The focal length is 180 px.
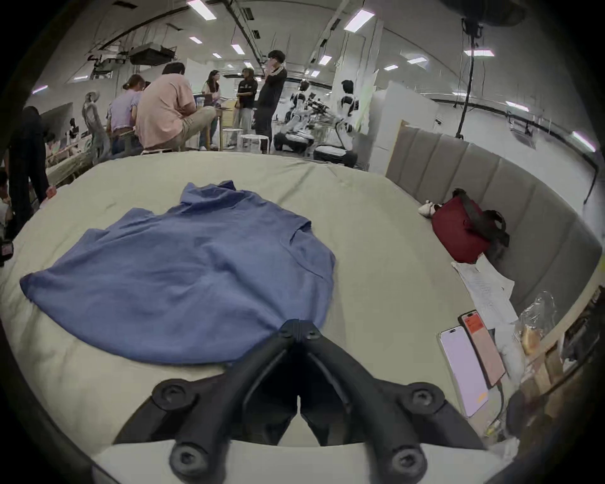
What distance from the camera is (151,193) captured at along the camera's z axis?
365mm

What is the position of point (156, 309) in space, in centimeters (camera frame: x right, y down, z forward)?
(-17.6, 8.2, 15.9)

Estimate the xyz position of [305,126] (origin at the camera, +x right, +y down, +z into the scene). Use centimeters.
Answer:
(6.3, -254.9, 344.8)

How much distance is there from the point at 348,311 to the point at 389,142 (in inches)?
123.67

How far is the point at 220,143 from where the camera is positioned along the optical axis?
203.6 cm

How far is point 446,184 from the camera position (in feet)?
1.753

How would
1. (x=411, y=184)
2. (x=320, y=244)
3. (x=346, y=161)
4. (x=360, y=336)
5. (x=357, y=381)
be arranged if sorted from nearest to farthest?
1. (x=357, y=381)
2. (x=360, y=336)
3. (x=320, y=244)
4. (x=411, y=184)
5. (x=346, y=161)

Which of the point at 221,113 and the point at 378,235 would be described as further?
the point at 221,113

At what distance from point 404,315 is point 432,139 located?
784mm

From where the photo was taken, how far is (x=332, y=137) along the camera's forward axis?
10.227 feet

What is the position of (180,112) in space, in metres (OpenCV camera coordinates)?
(-0.945, -0.998, 0.931)

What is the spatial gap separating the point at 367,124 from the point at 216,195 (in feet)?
11.247

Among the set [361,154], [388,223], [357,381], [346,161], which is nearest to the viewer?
[357,381]

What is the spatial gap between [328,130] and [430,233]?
346.1cm

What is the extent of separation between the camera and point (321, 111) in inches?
91.25

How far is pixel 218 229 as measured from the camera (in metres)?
0.292

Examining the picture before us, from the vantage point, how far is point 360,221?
428 mm

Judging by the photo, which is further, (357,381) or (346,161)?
(346,161)

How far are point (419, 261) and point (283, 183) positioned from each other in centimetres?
43.7

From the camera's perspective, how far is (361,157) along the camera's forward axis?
295.6 centimetres

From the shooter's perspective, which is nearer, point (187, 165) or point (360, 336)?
point (360, 336)

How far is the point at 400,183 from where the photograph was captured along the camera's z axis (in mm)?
823

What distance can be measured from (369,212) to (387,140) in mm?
2785
